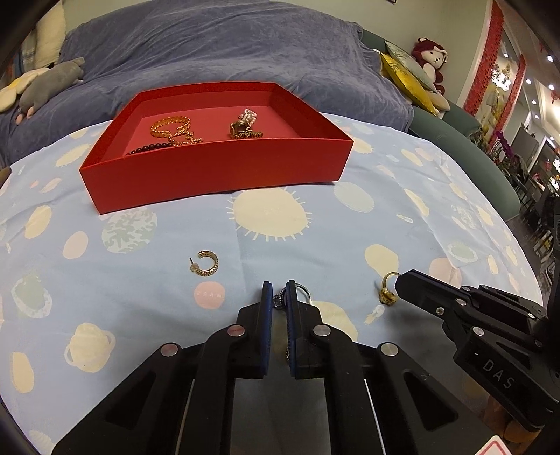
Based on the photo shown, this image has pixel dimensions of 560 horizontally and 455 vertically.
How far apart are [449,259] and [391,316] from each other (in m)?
0.12

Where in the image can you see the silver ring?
(303, 293)

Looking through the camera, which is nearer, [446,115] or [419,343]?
[419,343]

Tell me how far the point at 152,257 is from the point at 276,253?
0.09 metres

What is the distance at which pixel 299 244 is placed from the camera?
6.45 inches

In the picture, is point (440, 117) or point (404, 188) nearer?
point (404, 188)

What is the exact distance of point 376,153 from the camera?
0.31 m

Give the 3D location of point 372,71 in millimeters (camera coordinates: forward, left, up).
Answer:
(996, -578, 1040)

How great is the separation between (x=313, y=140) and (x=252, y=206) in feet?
0.25

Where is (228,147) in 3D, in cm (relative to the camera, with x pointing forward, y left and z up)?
(14.9, 4.0, 6.5)

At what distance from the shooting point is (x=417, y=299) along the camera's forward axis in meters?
0.11

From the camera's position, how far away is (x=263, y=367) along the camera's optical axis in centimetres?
6.7

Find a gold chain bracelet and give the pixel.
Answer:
[172, 127]

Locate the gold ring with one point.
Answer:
[386,293]

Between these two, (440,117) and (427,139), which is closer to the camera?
(427,139)

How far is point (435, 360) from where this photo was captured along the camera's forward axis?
11.3 centimetres

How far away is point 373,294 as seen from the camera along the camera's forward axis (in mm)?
146

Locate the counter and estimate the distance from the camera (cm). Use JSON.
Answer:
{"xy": [402, 224], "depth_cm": 20.6}

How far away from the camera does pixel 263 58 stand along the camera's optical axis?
2.630 feet

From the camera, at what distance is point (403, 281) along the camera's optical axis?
0.412ft

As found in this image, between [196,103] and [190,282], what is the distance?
31.6 centimetres
